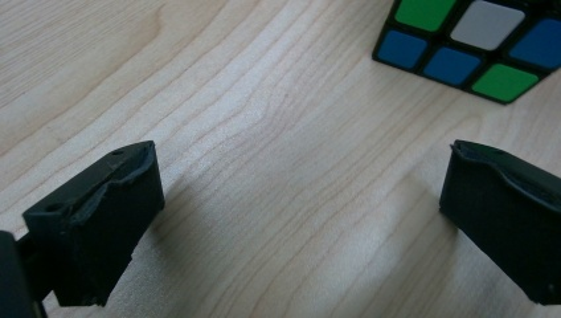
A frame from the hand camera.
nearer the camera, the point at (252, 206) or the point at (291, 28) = point at (252, 206)
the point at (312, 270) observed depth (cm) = 8.7
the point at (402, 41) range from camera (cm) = 10.4
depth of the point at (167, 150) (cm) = 10.2
